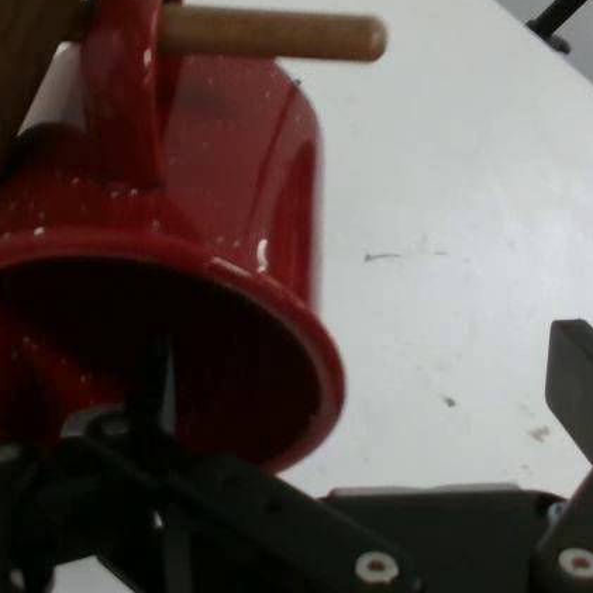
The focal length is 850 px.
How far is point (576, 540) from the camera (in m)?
0.099
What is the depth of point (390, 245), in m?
0.392
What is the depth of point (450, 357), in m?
0.369
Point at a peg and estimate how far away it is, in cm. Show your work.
Position in the image: (269, 33)
Opposite edges: (160, 27), (388, 41)
Apparent size = √((388 - 160)² + (41 - 27)²) = 228 px
True size ≈ 4.4 cm
Depth = focal length · true size / apparent size = 850 · 4.4 / 228 = 16.4 cm
